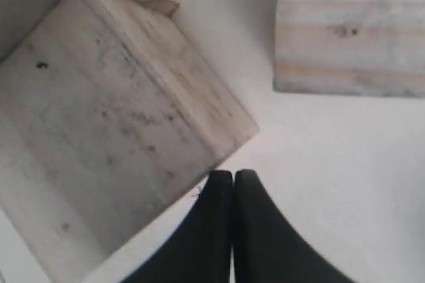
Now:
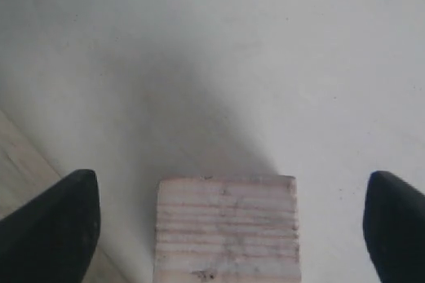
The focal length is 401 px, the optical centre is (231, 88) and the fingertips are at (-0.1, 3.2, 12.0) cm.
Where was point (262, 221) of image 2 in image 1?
out of view
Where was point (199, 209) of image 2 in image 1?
out of view
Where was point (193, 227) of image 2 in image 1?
out of view
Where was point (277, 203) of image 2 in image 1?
out of view
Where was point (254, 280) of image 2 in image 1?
[417, 35]
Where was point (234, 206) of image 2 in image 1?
out of view
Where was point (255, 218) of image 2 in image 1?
out of view
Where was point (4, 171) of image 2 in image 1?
out of view
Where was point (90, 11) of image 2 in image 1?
out of view
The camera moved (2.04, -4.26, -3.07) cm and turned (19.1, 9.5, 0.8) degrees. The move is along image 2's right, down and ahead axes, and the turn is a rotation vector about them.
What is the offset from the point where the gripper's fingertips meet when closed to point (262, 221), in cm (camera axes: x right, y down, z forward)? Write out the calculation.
Same point in image 1: out of view, so can't triangulate
Depth by eye: about 13.9 cm
Right of the camera = (x - centre x) * depth / focal length = (262 - 231) * 13.9 / 401 = 1.1 cm
Down from the camera = (y - centre y) * depth / focal length = (221 - 88) * 13.9 / 401 = 4.6 cm
From the fingertips = (right, down, depth) - fingertips = (1.1, 4.6, 13.9) - (-0.1, 3.2, 12.0) = (1.2, 1.4, 1.9) cm
If I closed now, would that point be between the fingertips? no
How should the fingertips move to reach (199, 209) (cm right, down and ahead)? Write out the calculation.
Same point in image 1: out of view, so can't triangulate
Depth by eye: about 14.2 cm
Right of the camera = (x - centre x) * depth / focal length = (199 - 231) * 14.2 / 401 = -1.1 cm
Down from the camera = (y - centre y) * depth / focal length = (209 - 88) * 14.2 / 401 = 4.3 cm
From the fingertips = (right, down, depth) - fingertips = (-1.1, 4.3, 14.2) - (-0.1, 3.2, 12.0) = (-1.0, 1.1, 2.2) cm
If I closed now, would that point be between the fingertips? no
